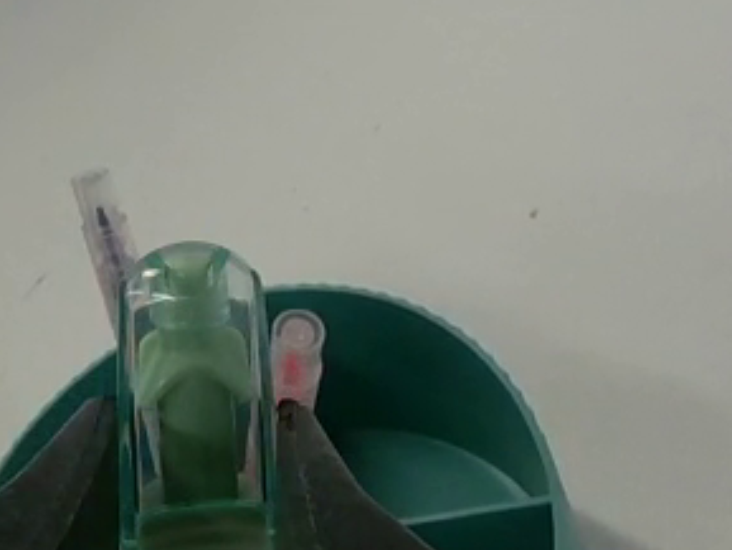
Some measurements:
In the real scene, the spot at pixel (x=34, y=57) and the spot at pixel (x=348, y=449) are separated by 394 mm, point to point.
Seen from the camera, the spot at pixel (x=520, y=8) lies at a depth of 452 mm.
The distance separating the spot at pixel (x=244, y=520) and the spot at pixel (x=520, y=8) is roughly 363 mm.
The z-distance from the camera to the spot at pixel (x=657, y=323) is 327 mm.
Of the pair the spot at pixel (x=244, y=520) and the spot at pixel (x=34, y=57), the one farther out is the spot at pixel (x=34, y=57).
The distance from the camera to the spot at pixel (x=348, y=449) comes out to 295 mm.
Comparing the spot at pixel (x=360, y=505) with the spot at pixel (x=360, y=183), the nearer to the camera is the spot at pixel (x=360, y=505).
The spot at pixel (x=657, y=323) and the spot at pixel (x=360, y=505) are 242 mm apart.
